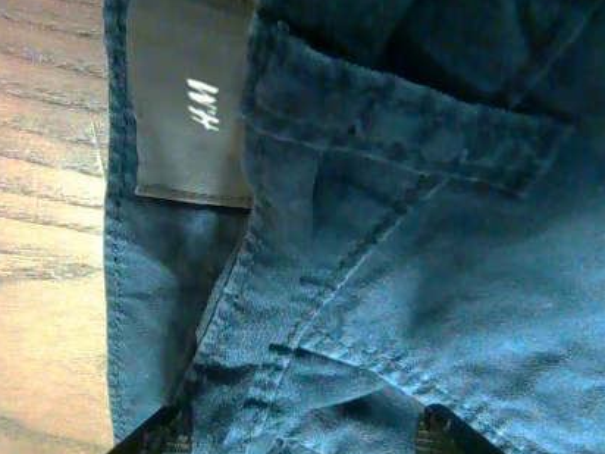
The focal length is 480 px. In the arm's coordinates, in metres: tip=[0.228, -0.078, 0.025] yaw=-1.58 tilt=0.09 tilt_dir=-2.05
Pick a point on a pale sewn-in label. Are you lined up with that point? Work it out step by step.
Pale sewn-in label: pixel (188, 30)
Spot straight below the gripper: (297, 379)
Offset right in the image ≈ -0.019 m
Offset up in the image ≈ 0.071 m
Image right, in the arm's axes = (cos(yaw), sin(yaw)) = (cos(-1.58), sin(-1.58)) = (-0.009, -1.000)
Image up, in the arm's axes = (-sin(yaw), cos(yaw)) = (1.000, -0.009)
Move = offset right · image right + offset up · image up = -0.019 · (-0.009, -1.000) + 0.071 · (1.000, -0.009) = (0.071, 0.018) m
New position = tip + move = (0.228, -0.078) + (0.071, 0.018) = (0.299, -0.060) m
Length of the move = √(0.071² + 0.018²) = 0.073 m
Lined up (within 0.02 m)? 0.073 ≥ 0.02, so no
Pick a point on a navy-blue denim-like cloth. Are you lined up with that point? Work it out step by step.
Navy-blue denim-like cloth: pixel (495, 257)
Spot straight below the gripper: (297, 379)
Offset right in the image ≈ 0.039 m
Offset up in the image ≈ 0.032 m
Image right, in the arm's axes = (cos(yaw), sin(yaw)) = (cos(-1.58), sin(-1.58)) = (-0.009, -1.000)
Image up, in the arm's axes = (-sin(yaw), cos(yaw)) = (1.000, -0.009)
Move = offset right · image right + offset up · image up = 0.039 · (-0.009, -1.000) + 0.032 · (1.000, -0.009) = (0.032, -0.039) m
New position = tip + move = (0.228, -0.078) + (0.032, -0.039) = (0.260, -0.117) m
Length of the move = √(0.032² + (-0.039)²) = 0.050 m
Lined up (within 0.02 m)? 0.050 ≥ 0.02, so no
